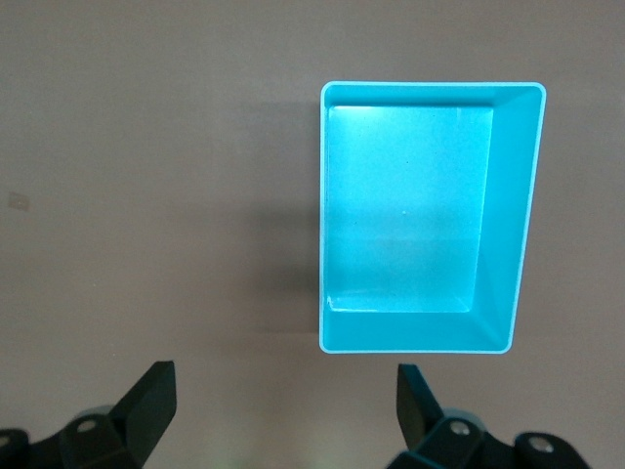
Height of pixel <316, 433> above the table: 0.000 metres
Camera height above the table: 0.523 metres
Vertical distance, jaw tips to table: 0.378 metres
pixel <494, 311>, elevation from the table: 0.062 metres
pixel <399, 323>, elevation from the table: 0.036 metres
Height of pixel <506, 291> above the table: 0.081 metres
